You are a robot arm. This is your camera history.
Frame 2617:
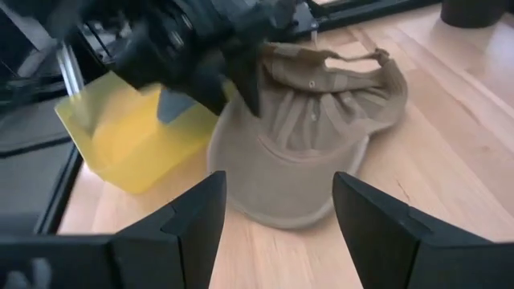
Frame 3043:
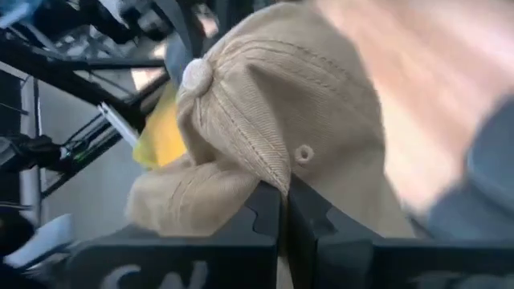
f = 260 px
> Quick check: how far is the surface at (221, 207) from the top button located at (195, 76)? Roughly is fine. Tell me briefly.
Roughly 6 cm.
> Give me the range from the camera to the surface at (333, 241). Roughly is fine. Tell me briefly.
5 cm from the camera.
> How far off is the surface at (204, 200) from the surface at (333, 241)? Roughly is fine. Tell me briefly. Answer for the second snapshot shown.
~6 cm
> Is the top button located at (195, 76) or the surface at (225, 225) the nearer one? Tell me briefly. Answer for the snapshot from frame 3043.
The surface at (225, 225) is the nearer one.
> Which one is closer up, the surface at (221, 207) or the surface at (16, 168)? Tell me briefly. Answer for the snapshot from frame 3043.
Should be the surface at (221, 207).
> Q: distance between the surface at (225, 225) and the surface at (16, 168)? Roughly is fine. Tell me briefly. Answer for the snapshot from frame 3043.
Somewhere around 80 cm.
